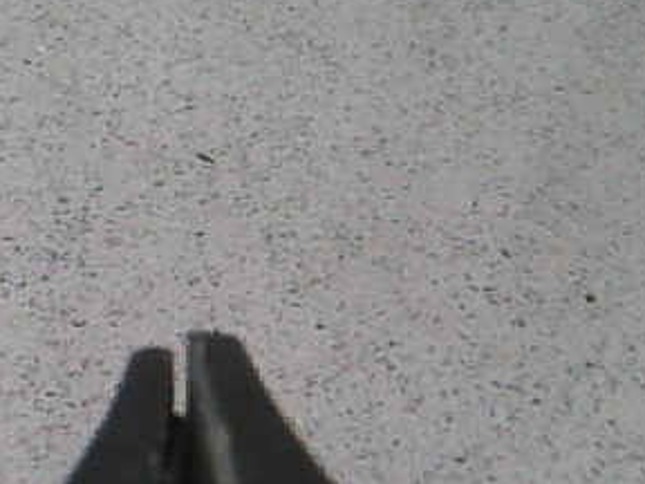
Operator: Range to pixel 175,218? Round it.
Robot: roughly 35 centimetres
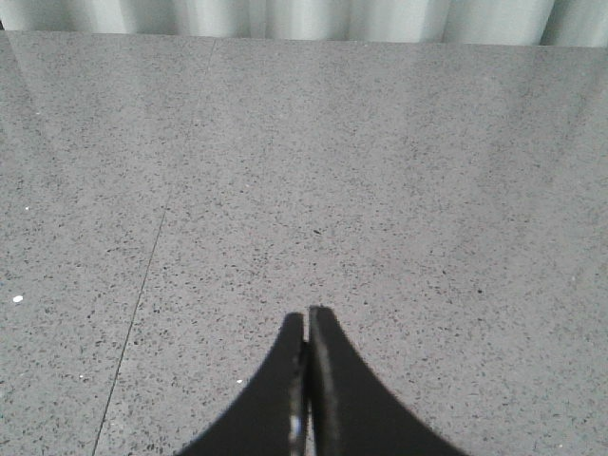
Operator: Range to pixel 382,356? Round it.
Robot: roughly 29 centimetres
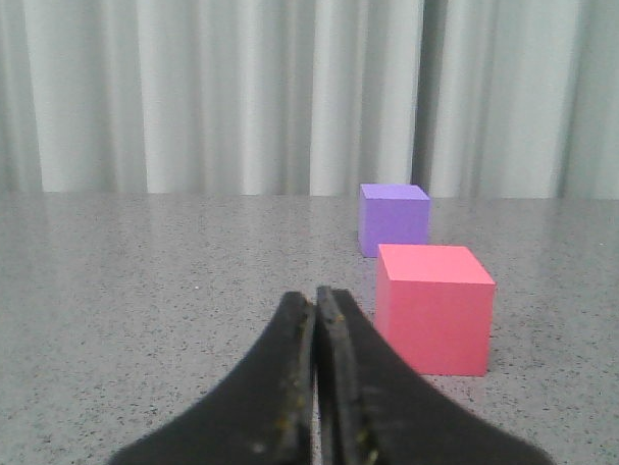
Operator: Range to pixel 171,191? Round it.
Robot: roughly 71 centimetres
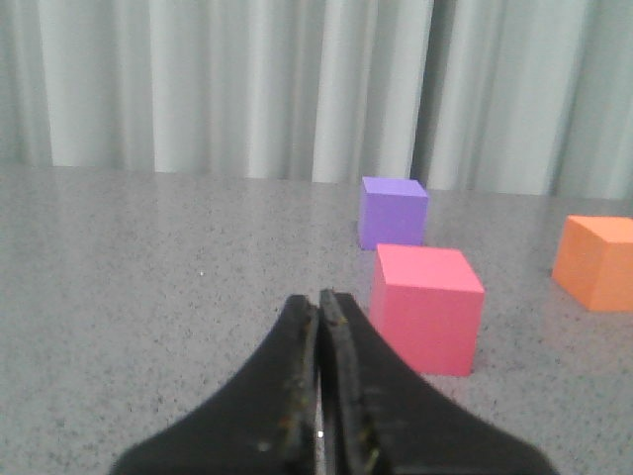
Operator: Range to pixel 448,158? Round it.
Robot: roughly 72 centimetres
